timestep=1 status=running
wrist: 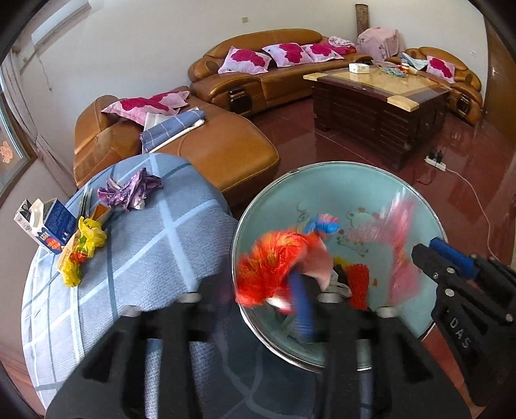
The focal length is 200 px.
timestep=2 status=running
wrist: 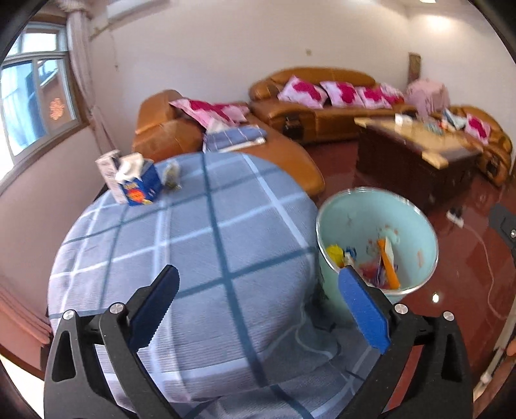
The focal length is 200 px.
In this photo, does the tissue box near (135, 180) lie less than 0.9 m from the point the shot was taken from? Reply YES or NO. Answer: YES
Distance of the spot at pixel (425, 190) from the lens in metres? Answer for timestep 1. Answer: 0.83
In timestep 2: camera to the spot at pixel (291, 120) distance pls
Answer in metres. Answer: 1.70
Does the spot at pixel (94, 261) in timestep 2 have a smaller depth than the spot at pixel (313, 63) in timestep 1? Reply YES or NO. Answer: YES
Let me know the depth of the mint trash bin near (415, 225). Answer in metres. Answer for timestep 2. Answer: 0.28
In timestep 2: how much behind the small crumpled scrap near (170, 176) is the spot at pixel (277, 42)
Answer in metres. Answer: 1.48
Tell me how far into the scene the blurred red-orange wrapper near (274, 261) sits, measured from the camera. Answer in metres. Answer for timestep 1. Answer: 0.11
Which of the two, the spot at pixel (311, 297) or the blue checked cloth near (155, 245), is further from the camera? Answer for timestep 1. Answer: blue checked cloth near (155, 245)
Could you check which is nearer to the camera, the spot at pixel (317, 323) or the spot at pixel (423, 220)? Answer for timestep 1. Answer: spot at pixel (317, 323)
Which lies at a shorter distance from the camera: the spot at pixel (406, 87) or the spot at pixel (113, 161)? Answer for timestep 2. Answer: spot at pixel (113, 161)
